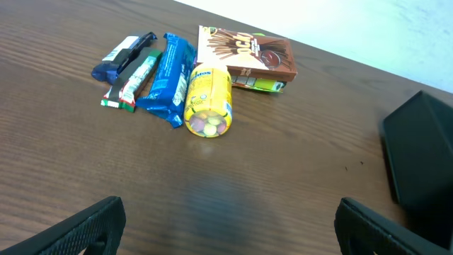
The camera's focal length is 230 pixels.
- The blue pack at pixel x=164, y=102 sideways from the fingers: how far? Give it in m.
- left 0.072m
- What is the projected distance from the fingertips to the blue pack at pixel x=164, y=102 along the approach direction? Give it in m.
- 0.176m
